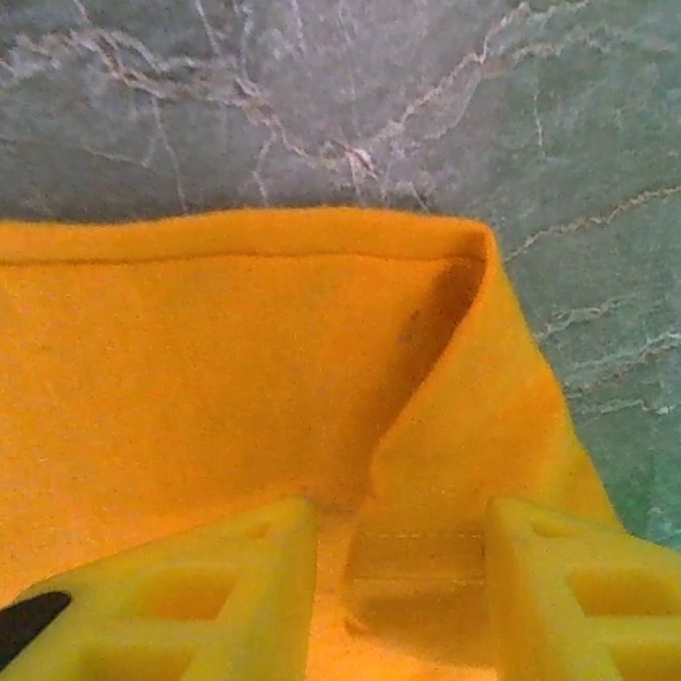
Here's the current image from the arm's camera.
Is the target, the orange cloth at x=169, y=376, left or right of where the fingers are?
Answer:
Left
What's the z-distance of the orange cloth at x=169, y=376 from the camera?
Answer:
87 mm
